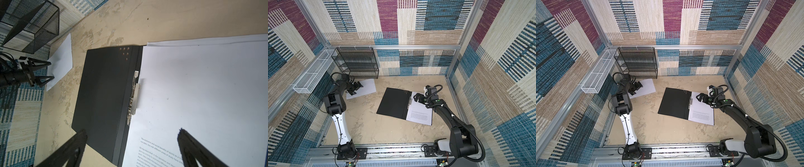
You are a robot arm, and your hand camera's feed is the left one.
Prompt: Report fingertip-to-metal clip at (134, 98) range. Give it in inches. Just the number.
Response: 5.1

